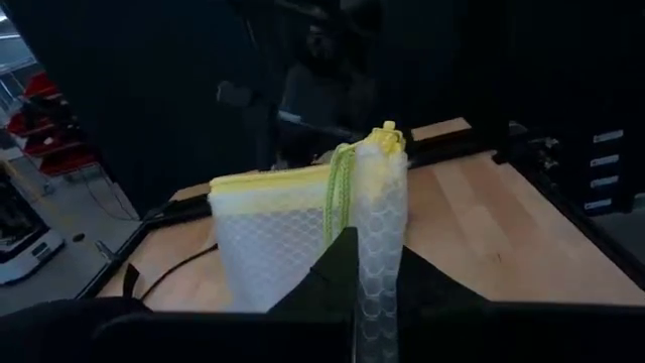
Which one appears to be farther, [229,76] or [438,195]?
[229,76]

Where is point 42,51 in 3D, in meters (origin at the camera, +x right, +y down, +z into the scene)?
(-1.043, -0.490, 1.194)

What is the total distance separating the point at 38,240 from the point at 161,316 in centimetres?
384.8

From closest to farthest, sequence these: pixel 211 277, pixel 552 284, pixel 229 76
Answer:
pixel 552 284
pixel 211 277
pixel 229 76

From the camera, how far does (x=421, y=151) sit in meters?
0.64

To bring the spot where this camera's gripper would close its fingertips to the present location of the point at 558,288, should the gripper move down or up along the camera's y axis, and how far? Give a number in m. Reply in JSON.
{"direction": "down", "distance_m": 0.087}

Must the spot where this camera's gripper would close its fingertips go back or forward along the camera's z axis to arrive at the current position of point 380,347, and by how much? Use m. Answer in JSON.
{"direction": "back", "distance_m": 0.033}

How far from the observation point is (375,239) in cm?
8.2

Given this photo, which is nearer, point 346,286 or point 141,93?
point 346,286

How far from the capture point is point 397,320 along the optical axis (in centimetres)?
6.8

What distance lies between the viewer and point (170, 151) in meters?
1.35

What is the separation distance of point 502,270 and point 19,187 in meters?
3.91

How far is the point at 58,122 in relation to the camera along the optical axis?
6.608ft

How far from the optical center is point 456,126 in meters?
0.71

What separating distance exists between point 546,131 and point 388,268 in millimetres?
638

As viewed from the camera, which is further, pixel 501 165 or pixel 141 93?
pixel 141 93

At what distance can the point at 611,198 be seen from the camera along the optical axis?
601 millimetres

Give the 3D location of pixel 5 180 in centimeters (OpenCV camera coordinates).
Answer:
(-272.2, -2.9, 275.3)

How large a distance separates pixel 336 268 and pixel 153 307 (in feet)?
1.73

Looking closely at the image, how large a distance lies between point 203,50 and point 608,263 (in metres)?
1.19

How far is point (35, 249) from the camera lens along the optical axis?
2836 millimetres

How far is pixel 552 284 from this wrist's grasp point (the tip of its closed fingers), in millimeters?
330

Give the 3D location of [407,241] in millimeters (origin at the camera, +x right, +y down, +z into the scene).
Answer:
(116, 80, 459)

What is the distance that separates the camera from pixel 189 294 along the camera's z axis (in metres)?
0.50

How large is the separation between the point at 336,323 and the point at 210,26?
4.067 feet

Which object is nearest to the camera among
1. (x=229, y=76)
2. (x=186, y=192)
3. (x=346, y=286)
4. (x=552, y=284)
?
(x=346, y=286)

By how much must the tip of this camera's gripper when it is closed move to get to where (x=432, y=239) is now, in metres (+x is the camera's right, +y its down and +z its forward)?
(0.137, 0.056, 0.335)
